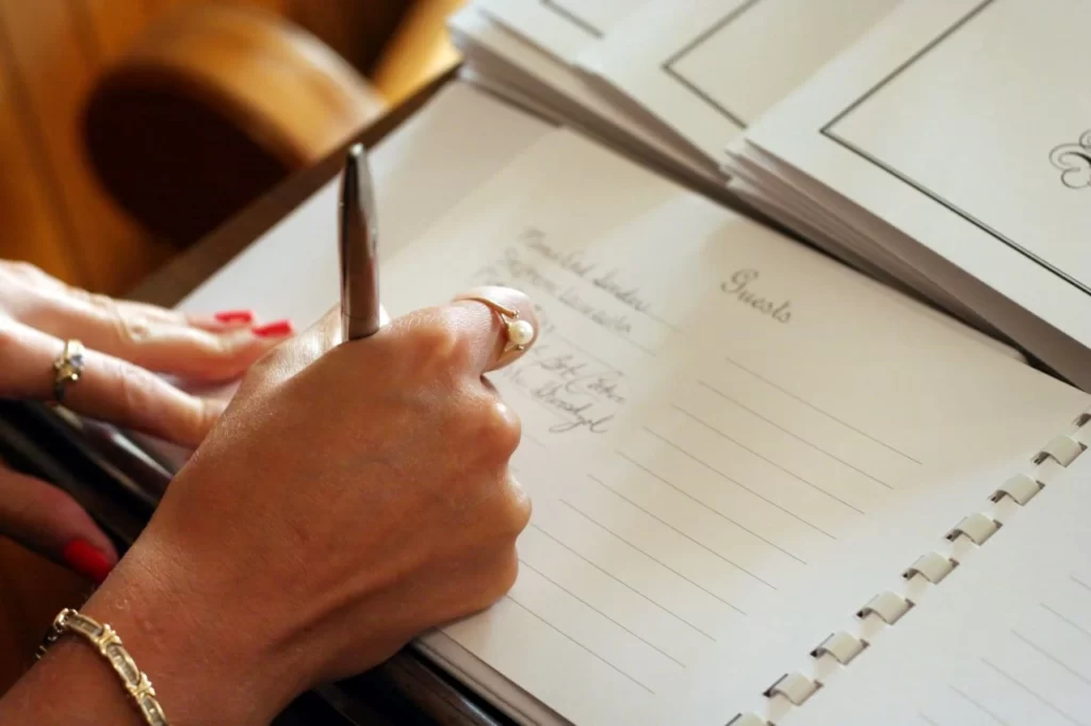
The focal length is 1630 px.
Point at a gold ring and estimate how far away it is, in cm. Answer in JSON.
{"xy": [510, 325], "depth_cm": 52.2}
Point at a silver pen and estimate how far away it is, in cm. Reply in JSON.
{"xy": [359, 248], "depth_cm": 47.4}
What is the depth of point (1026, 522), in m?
0.505
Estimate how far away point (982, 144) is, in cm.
56.7
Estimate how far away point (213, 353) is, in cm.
58.7
